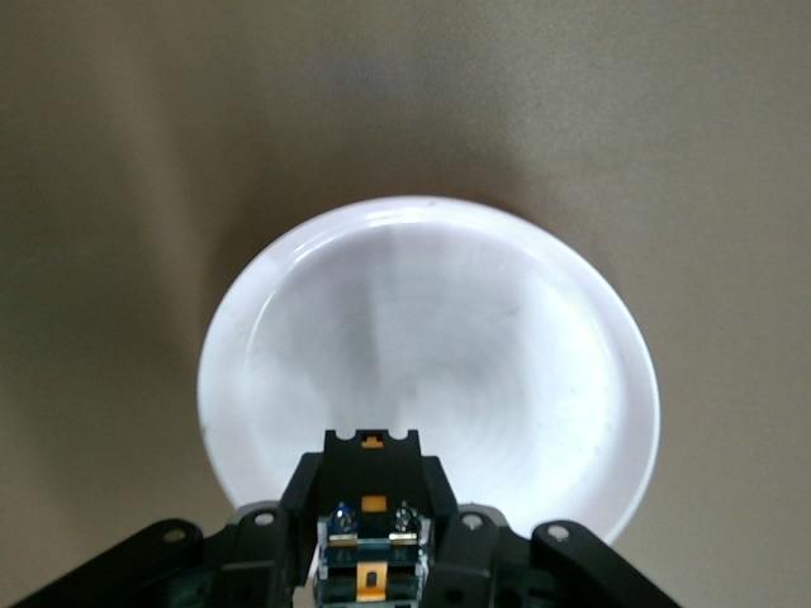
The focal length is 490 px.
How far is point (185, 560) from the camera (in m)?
0.105
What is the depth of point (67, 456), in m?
0.246
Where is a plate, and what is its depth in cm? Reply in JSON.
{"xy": [440, 317], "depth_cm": 19.8}
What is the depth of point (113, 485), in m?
0.248
